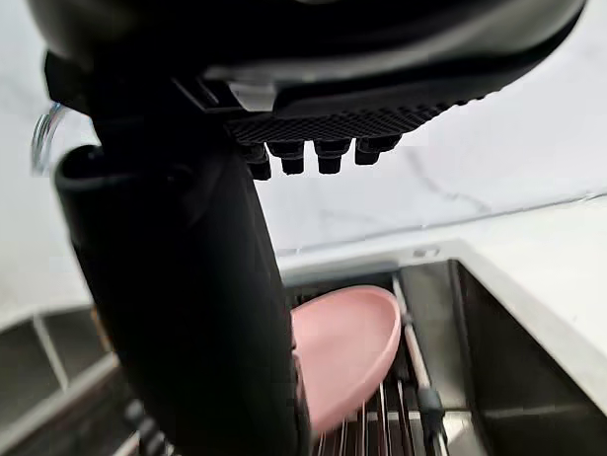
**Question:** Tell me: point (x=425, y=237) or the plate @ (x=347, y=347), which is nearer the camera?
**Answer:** The plate @ (x=347, y=347)

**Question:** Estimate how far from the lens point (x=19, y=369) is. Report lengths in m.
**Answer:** About 0.521 m

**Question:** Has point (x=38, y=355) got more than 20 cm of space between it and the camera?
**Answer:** Yes

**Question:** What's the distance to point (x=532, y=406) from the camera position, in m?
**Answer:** About 0.188 m

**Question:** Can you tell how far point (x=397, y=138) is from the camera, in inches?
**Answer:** About 4.2 in

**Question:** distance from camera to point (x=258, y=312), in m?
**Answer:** About 0.063 m

